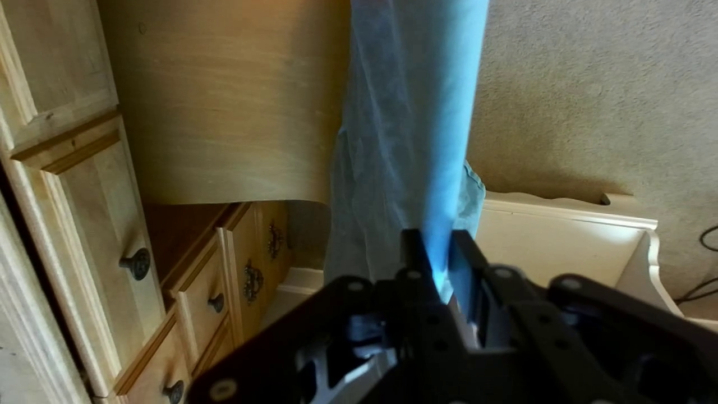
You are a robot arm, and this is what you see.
In camera coordinates, the spot at x=42, y=199 has a depth of 12 inches.
The picture puts the spot at x=92, y=21 at a depth of 13 inches.
From where the picture was taken, the spot at x=141, y=274 is about 16 inches away.
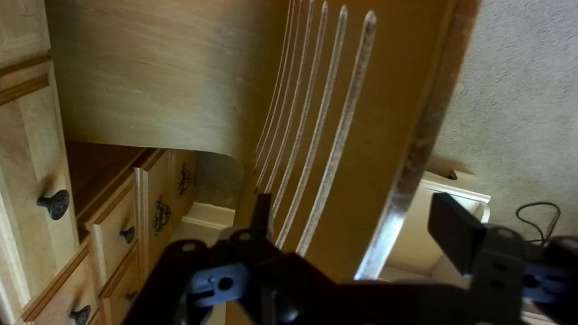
In camera coordinates, the spot at x=117, y=133 has a depth of 22 inches.
The picture puts the spot at x=62, y=46 at a depth of 20 inches.
From where the picture was taken, the spot at x=396, y=190 is about 5 inches away.
